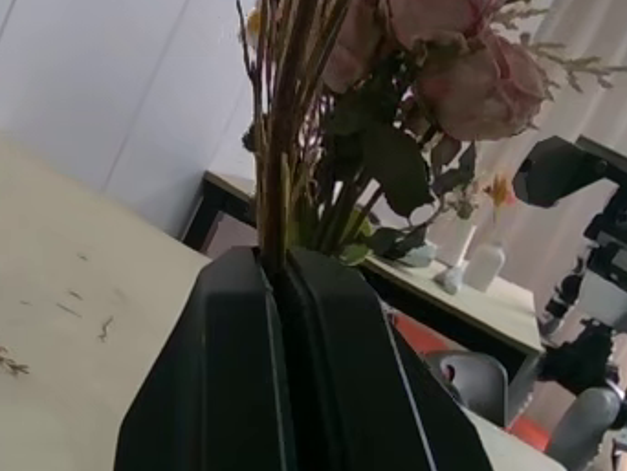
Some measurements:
<question>Depth ordering question: the point at (57, 189) in front of the point at (558, 153) relative to the camera?</question>
<answer>no</answer>
<question>Depth ordering question: the point at (451, 63) in front of the point at (503, 387) relative to the camera?</question>
<answer>yes</answer>
<question>Depth ordering question: the point at (270, 242) in front of the point at (396, 98) relative to the camera?</question>
<answer>yes</answer>
<question>How far does the point at (4, 52) sit from the point at (503, 387)?</question>
<answer>about 0.717 m</answer>
<question>Estimate the distance between the camera and the point at (4, 52).</question>
<answer>about 0.777 m</answer>
